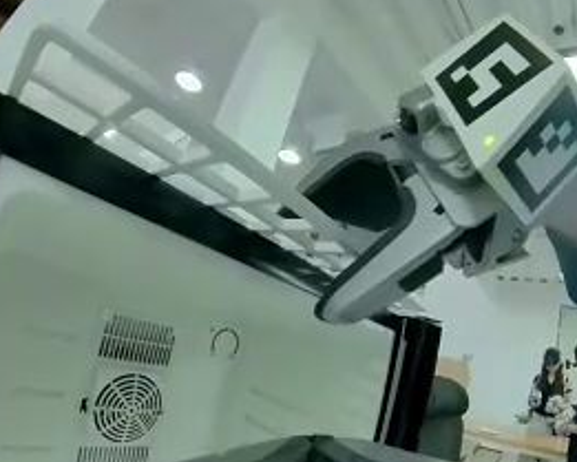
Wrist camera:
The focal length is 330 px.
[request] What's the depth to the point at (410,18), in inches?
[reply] 67.3
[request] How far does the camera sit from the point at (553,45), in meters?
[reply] 1.442
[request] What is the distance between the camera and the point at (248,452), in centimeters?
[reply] 8.8
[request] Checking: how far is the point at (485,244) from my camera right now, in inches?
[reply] 7.0
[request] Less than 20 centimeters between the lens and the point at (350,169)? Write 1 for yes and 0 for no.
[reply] 0
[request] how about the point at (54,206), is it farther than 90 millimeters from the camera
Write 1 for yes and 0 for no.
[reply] 1
